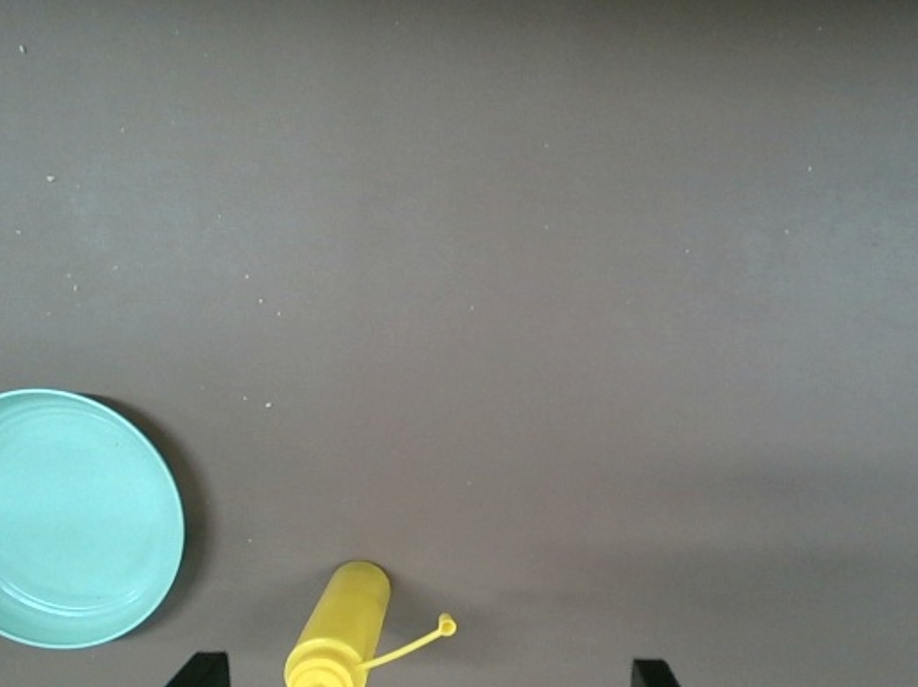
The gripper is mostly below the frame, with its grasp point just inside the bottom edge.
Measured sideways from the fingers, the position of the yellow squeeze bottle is 7.2 cm left.
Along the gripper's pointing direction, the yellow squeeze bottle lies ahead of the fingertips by 20.6 cm.
